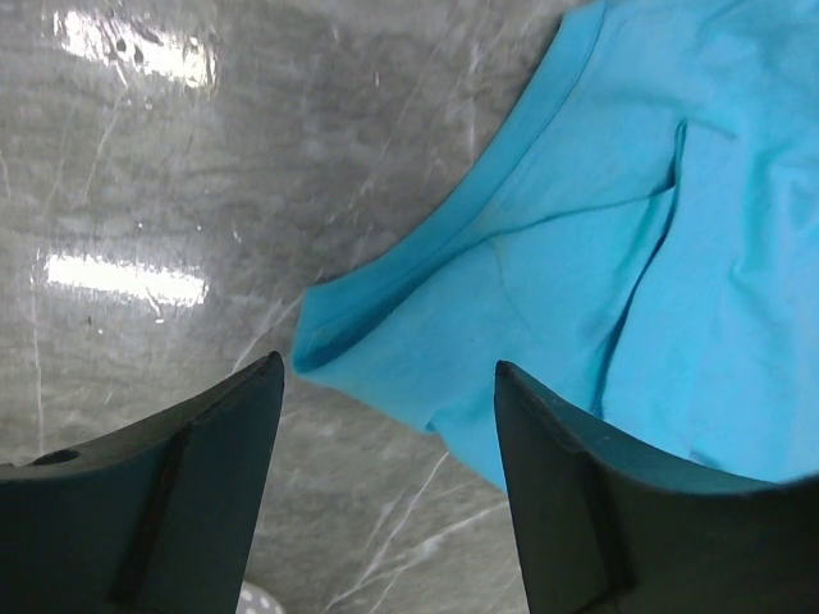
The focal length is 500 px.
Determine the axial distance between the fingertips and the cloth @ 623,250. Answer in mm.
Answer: Around 102 millimeters to go.
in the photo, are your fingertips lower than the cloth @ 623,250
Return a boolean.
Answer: True.
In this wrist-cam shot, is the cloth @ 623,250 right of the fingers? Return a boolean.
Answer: True
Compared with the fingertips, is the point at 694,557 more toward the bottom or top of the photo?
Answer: The point at 694,557 is nearer the bottom of the photo than the fingertips.
